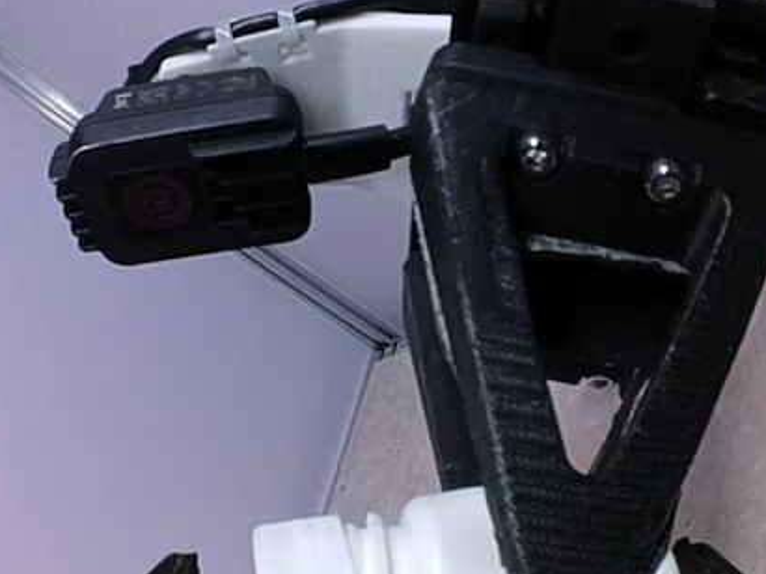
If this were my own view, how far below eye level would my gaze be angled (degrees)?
Roughly 21°
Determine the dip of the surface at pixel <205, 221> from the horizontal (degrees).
Roughly 74°
